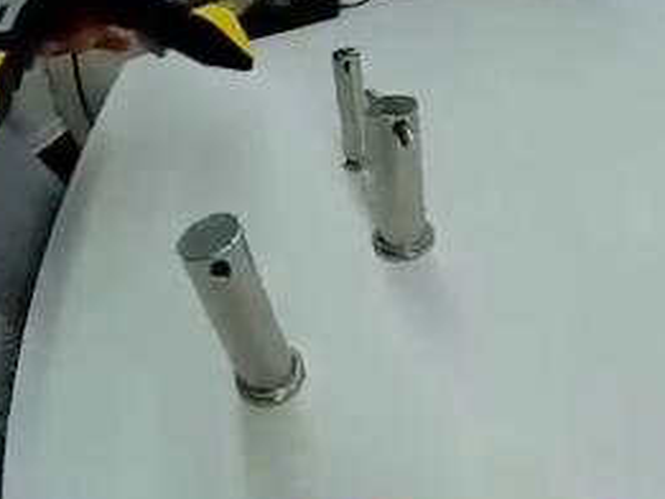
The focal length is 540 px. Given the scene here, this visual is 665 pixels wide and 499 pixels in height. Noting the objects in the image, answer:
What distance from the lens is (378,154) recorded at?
196 mm

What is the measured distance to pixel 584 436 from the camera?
14.4 cm

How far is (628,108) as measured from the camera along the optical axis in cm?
29.8

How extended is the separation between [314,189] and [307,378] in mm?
118

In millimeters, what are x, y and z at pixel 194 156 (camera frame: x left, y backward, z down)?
(90, -337, -59)

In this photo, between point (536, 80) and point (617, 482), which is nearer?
point (617, 482)

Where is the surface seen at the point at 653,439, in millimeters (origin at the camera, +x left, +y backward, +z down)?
(-96, -136, 58)

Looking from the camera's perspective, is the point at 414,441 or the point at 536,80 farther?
the point at 536,80

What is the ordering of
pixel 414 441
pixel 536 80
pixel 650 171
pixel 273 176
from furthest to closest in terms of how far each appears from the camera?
pixel 536 80 → pixel 273 176 → pixel 650 171 → pixel 414 441

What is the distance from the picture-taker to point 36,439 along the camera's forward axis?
18.9 centimetres

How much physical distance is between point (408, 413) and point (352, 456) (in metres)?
0.023

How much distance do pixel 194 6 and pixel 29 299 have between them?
0.184 meters

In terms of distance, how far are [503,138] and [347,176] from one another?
0.292ft

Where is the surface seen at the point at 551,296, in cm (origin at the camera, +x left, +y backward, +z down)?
(-8.2, -19.0, 1.7)

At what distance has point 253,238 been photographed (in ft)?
0.835

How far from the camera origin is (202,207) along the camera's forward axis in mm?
287

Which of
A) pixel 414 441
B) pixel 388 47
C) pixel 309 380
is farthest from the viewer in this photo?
pixel 388 47

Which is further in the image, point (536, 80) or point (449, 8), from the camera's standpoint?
point (449, 8)

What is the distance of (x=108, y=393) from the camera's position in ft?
0.653

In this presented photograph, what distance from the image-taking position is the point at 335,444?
0.163 meters

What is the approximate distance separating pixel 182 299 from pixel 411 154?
0.382 feet

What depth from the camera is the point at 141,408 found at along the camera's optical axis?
19.0cm

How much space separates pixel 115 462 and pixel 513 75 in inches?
13.20
